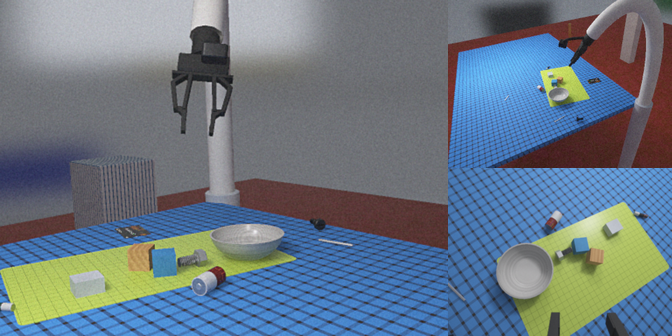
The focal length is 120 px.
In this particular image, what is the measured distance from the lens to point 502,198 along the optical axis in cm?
35.5

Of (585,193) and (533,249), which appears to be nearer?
(533,249)

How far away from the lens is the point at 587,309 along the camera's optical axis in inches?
12.07

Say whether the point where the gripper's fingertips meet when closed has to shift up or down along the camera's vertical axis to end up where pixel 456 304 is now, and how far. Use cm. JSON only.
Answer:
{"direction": "down", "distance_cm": 5.9}

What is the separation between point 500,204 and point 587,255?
281 mm

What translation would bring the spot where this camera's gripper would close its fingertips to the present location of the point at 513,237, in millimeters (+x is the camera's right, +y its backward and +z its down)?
(-145, -221, -98)

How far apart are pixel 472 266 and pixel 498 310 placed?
0.400 feet

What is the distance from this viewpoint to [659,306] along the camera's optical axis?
1.086 feet

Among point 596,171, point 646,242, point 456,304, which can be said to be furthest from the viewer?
point 596,171

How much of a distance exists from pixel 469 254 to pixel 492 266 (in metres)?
0.063

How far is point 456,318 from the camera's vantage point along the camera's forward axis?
270 millimetres

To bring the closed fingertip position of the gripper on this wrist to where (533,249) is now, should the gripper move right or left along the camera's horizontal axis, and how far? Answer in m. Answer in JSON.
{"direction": "left", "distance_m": 0.085}

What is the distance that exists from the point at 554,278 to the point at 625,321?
207 mm

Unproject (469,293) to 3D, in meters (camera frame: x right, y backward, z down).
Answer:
(-0.208, -0.285, 0.096)

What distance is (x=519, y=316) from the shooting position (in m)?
0.286

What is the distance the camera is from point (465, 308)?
0.908 ft

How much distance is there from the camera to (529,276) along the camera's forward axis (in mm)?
305

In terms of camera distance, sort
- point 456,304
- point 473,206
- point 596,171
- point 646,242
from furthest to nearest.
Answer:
point 596,171, point 646,242, point 473,206, point 456,304

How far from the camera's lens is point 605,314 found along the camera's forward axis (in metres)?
0.310

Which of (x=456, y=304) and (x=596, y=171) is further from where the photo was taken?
(x=596, y=171)

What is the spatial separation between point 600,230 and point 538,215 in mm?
187

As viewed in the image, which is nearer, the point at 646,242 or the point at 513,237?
the point at 513,237

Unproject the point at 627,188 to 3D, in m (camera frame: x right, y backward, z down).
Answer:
(0.231, -0.421, -0.217)

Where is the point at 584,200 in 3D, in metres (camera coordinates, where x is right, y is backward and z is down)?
(0.077, -0.387, -0.159)

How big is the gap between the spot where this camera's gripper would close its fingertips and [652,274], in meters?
0.343

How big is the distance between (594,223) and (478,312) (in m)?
0.373

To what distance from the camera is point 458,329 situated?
26.5 centimetres
